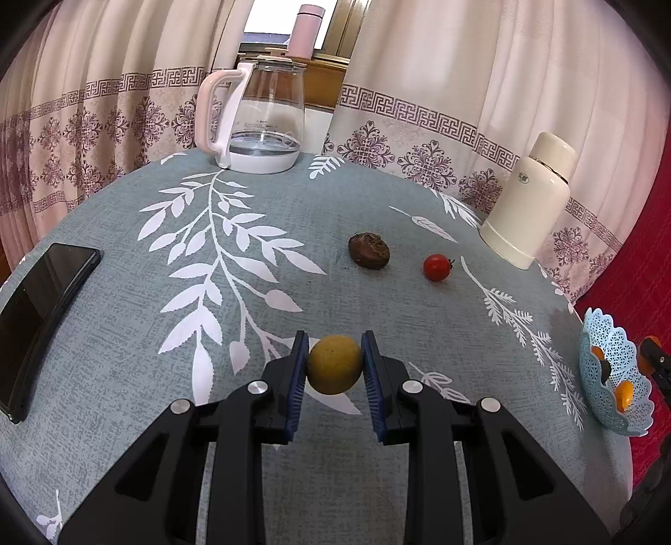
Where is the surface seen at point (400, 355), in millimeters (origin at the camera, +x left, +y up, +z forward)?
(-49, -58, 176)

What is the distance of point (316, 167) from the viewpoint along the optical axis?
434mm

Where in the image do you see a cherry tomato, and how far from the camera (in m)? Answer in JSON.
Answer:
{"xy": [436, 267], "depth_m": 0.253}

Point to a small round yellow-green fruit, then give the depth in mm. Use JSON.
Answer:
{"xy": [334, 364], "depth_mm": 99}

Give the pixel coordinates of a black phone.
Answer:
(38, 319)

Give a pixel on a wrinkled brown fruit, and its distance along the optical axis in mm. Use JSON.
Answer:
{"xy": [369, 250], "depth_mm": 240}

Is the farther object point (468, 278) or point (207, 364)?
point (468, 278)

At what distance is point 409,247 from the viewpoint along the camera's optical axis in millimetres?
296

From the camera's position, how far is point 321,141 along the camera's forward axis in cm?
54.4

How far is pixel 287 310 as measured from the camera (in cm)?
18.3

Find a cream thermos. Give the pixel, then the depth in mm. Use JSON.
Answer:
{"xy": [533, 201], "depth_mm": 318}

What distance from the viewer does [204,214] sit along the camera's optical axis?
24.4 centimetres

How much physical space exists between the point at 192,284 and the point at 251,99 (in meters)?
0.299

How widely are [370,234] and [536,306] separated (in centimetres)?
27.3

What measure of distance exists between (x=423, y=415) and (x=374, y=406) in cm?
1.8

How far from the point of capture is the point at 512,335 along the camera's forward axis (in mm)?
221

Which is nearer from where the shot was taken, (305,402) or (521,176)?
(305,402)

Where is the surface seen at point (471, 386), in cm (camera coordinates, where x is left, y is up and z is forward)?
(-10.6, -8.5, 16.5)

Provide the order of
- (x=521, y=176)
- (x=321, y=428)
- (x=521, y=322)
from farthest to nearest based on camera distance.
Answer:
(x=521, y=176), (x=521, y=322), (x=321, y=428)

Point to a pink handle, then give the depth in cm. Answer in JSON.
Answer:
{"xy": [206, 114], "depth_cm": 26.7}

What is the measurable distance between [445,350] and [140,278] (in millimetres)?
248

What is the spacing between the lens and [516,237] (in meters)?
0.357

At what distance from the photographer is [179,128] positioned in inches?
17.88
